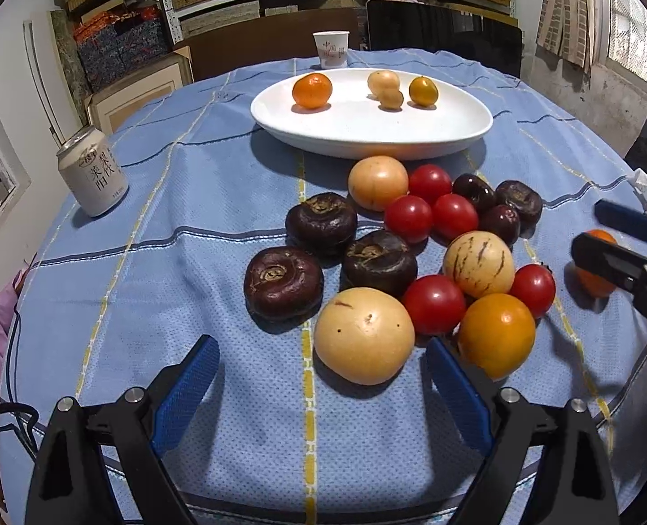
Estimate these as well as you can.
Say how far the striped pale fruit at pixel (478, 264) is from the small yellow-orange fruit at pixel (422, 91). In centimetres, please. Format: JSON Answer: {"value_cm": 25.7}
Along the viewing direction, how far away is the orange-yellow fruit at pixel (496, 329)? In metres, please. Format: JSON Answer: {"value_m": 0.092}
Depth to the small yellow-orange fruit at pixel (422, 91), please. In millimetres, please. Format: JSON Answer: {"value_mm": 266}
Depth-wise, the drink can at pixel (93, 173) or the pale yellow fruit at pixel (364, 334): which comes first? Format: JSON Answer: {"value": "pale yellow fruit"}
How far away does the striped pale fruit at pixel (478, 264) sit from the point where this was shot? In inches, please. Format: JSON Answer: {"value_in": 4.5}
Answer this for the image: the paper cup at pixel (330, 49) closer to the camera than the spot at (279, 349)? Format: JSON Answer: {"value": false}
